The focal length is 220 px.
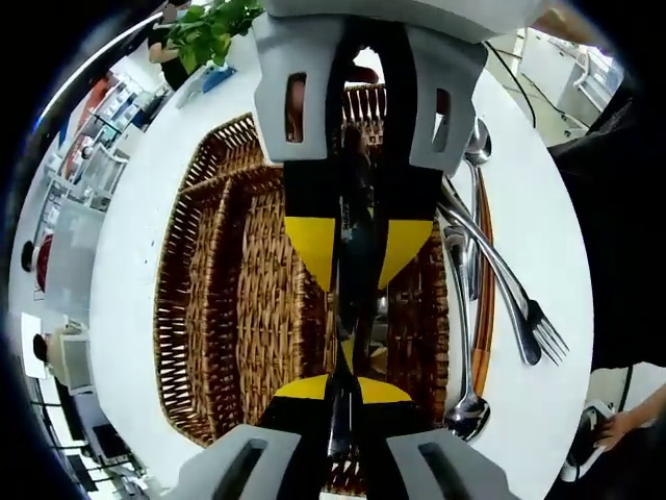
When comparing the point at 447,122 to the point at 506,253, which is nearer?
the point at 447,122

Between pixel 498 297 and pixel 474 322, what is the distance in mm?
31

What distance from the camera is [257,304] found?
18.0cm

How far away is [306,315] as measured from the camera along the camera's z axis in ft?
0.442

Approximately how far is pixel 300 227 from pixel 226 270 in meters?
0.121

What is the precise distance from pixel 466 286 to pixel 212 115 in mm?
525

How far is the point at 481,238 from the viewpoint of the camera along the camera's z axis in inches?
6.25

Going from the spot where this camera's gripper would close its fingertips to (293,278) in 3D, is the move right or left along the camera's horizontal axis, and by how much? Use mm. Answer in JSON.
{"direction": "left", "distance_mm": 40}

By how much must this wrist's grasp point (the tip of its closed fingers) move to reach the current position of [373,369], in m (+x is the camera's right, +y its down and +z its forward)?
(0.023, 0.024, 0.027)

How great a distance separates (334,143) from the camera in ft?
0.242

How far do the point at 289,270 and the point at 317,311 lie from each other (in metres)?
0.048

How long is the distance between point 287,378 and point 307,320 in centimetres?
6.7

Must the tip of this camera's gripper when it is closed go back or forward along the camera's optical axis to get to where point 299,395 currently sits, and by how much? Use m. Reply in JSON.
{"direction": "back", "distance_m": 0.047}

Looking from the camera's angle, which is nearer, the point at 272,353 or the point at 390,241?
the point at 390,241

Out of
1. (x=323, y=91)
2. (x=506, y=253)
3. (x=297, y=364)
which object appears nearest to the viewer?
(x=323, y=91)

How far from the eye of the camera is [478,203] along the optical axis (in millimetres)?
167

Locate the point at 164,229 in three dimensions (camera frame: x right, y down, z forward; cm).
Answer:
(-27.6, -5.9, 25.0)

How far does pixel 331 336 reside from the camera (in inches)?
6.39

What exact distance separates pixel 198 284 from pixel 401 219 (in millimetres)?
216

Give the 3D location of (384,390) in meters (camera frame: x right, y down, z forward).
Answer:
(0.017, 0.054, 0.086)

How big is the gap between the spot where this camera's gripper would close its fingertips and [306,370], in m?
0.026

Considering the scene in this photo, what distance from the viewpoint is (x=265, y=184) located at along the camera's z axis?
0.190 metres

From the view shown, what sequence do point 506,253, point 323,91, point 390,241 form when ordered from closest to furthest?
point 323,91, point 390,241, point 506,253

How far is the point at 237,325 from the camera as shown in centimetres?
17.8

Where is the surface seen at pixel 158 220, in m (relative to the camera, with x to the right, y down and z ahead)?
(-0.310, -0.080, 0.262)

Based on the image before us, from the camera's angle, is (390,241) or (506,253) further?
(506,253)

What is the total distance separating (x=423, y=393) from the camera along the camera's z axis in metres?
0.136
